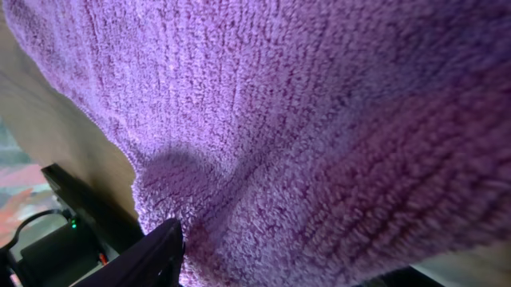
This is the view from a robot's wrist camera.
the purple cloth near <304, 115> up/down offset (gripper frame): 1.8 inches up
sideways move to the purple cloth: 0.6 inches right
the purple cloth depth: 3.1 inches
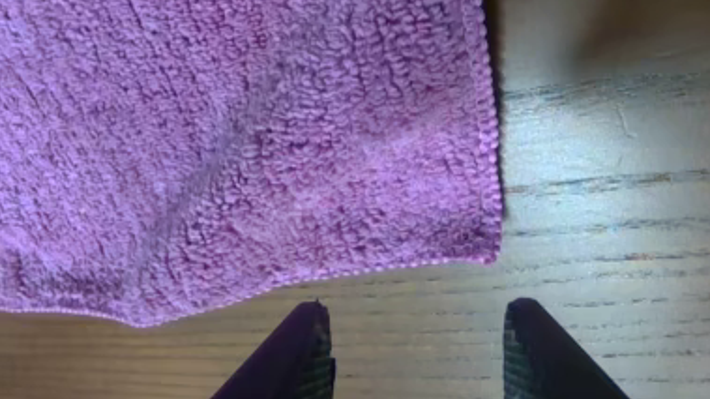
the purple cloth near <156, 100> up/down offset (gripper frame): 0.6 inches up
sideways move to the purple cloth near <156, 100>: 2.4 inches left
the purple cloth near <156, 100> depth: 5.8 inches
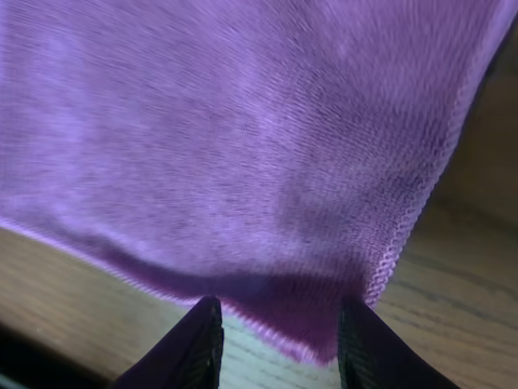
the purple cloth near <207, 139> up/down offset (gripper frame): 1.4 inches up
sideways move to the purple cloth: 1.0 inches left
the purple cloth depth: 5.0 inches
